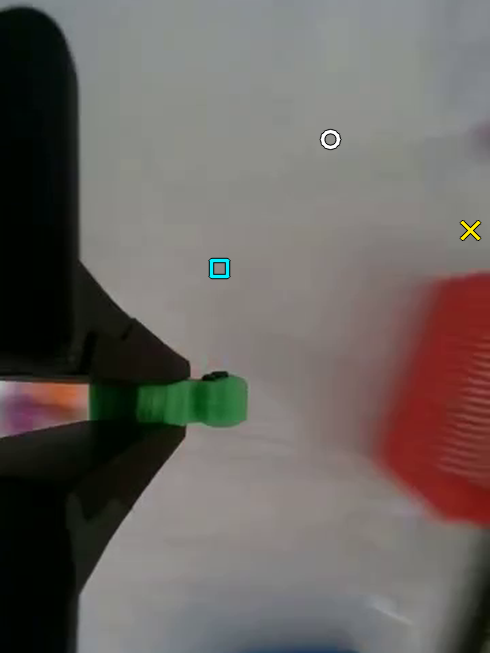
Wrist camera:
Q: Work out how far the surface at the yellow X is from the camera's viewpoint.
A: 32.6 cm.
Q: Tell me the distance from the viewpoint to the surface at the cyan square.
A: 21.9 cm.
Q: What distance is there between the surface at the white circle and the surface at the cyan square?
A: 9.6 cm.
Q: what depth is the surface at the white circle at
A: 24.3 cm.
